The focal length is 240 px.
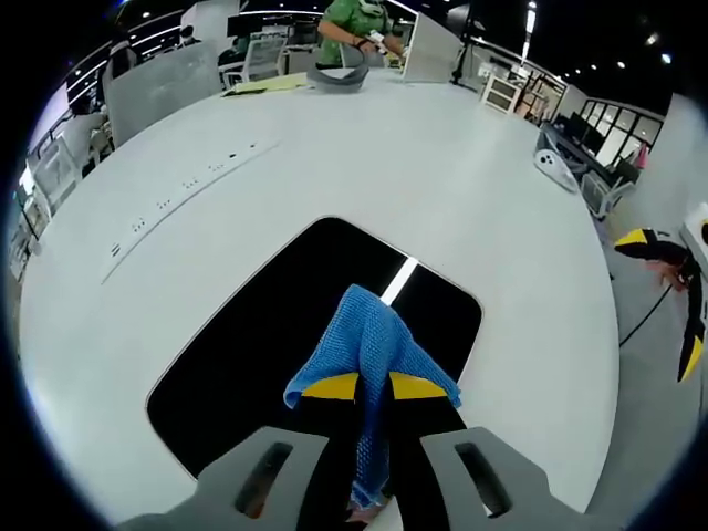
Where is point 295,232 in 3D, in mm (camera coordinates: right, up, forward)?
(-60, 33, 194)

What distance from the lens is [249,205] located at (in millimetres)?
208

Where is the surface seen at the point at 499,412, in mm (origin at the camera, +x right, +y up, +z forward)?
(101, -106, 131)

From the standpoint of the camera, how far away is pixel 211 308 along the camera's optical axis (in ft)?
0.468

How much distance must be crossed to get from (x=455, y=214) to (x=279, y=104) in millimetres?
459

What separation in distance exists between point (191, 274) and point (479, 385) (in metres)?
0.242

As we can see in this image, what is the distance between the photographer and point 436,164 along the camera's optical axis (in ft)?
0.994

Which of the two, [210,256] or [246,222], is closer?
[210,256]

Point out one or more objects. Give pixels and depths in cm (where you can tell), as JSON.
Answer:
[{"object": "smooth white table", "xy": [466, 188], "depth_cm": 27.8}, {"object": "mirror", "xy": [299, 331]}]

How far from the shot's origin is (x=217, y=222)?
18.9 cm

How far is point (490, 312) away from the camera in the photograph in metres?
0.178

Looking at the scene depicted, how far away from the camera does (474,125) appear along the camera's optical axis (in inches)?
19.54

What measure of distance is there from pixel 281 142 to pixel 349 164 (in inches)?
4.66

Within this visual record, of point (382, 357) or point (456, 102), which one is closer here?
point (382, 357)

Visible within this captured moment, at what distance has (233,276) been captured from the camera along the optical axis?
16.2cm

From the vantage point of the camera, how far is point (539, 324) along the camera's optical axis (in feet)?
0.580

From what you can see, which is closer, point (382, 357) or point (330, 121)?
point (382, 357)

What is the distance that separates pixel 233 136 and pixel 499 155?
0.512 metres
